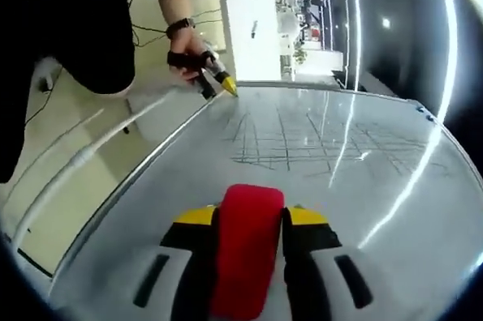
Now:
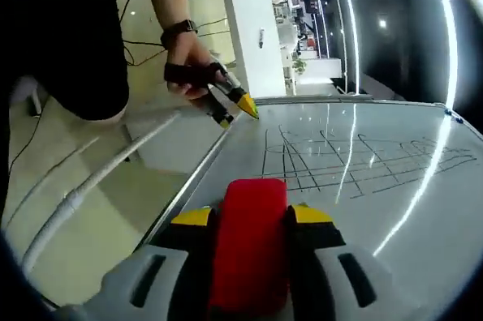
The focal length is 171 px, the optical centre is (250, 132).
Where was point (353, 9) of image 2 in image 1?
[360, 5]
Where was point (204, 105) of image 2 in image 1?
[196, 84]
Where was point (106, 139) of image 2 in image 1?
[111, 111]
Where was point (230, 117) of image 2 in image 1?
[215, 95]
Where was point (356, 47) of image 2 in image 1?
[359, 43]
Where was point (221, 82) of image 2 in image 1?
[210, 67]
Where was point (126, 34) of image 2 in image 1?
[134, 19]
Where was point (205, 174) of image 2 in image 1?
[186, 129]
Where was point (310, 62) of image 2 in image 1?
[312, 52]
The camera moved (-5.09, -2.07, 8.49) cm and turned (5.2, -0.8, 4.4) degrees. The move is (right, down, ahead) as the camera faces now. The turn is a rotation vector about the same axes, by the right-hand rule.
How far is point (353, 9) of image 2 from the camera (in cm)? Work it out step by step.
In image 1: (360, 5)
Lens distortion: too large to triangulate
Estimated depth ≈ 279.7 cm
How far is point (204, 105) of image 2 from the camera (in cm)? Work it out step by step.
In image 1: (196, 84)
Lens distortion: small
Without the rotation = (196, 84) rotated by (-5.2, 0.8, -4.4) degrees = (197, 105)
Disparity in x = 197 − 204 = -7 px, too small to triangulate
Estimated depth ≈ 30.8 cm
